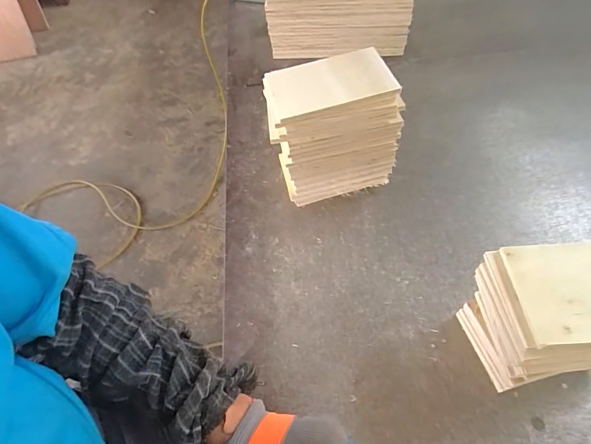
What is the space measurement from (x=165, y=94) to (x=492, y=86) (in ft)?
5.841

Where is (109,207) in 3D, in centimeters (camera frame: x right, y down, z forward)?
(-87.1, -7.0, 171.5)

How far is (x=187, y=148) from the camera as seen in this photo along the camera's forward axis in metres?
1.927

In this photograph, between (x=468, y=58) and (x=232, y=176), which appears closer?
(x=232, y=176)

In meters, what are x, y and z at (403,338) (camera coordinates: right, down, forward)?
(0.162, 0.176, 0.553)

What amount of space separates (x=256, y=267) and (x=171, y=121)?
1.624m

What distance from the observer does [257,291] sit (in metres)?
0.623

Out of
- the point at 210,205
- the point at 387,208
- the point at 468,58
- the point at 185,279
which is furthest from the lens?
the point at 210,205

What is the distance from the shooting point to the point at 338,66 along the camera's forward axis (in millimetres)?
577

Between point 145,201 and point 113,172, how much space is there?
29.4 centimetres

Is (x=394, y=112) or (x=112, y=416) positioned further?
(x=394, y=112)

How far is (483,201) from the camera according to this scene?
696mm

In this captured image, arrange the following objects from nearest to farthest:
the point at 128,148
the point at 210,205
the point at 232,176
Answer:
the point at 232,176
the point at 210,205
the point at 128,148

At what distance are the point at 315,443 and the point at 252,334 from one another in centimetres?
29.0

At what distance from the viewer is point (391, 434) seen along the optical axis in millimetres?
488

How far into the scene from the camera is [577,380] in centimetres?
50.7

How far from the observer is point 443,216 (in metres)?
0.675

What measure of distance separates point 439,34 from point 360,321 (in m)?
0.922

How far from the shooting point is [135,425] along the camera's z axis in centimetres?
38.8

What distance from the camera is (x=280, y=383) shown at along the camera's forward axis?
0.536m

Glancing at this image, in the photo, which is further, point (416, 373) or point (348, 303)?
point (348, 303)

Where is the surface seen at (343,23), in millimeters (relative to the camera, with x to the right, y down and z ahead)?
(118, -489, 904)

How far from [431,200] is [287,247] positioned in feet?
0.959
